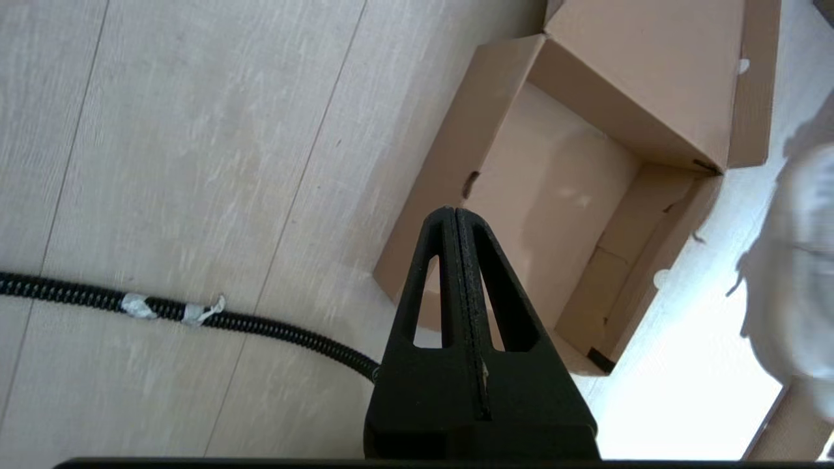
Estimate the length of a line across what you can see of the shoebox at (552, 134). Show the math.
Physical size ≈ 35.8 cm
Edges: (458, 90), (710, 208)
Size in pixels = √((710 - 458)² + (208 - 90)²) = 278 px
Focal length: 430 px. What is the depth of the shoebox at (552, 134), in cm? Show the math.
Distance = focal length · physical size / size in pixels = 430 · 35.8 / 278 = 55.4 cm
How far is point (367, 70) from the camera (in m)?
0.48
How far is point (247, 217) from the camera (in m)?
0.49
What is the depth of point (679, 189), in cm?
57.7
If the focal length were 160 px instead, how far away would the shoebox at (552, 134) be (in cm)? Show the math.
Distance = focal length · physical size / size in pixels = 160 · 35.8 / 278 = 20.6 cm
